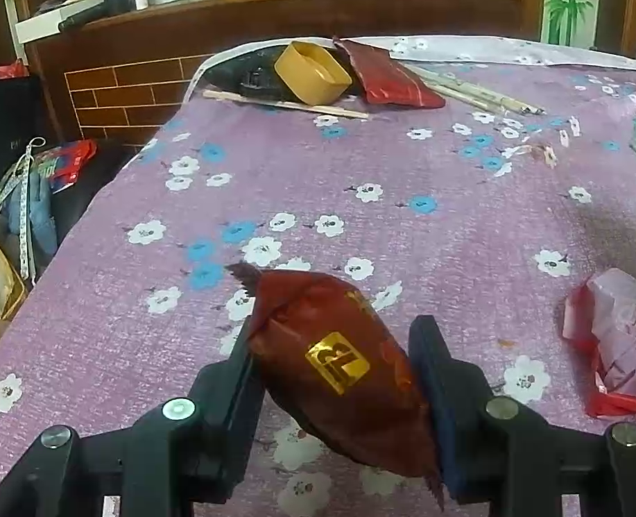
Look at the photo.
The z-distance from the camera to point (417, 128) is 355 mm.
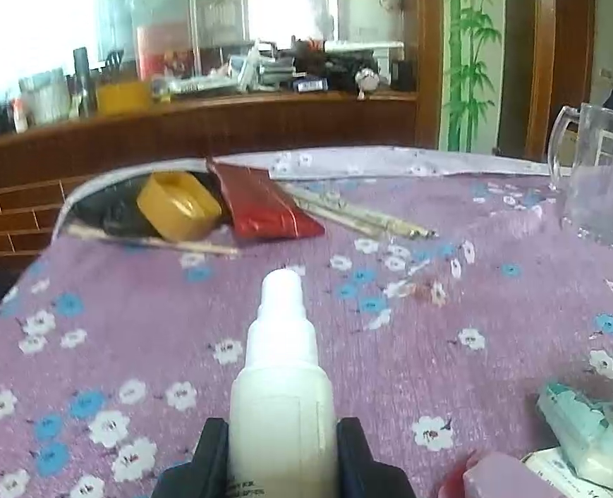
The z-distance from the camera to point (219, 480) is 88 mm.
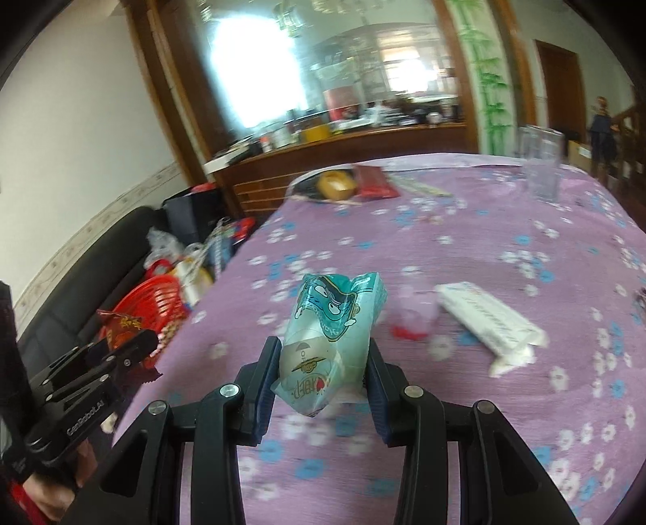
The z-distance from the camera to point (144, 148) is 1145 mm.
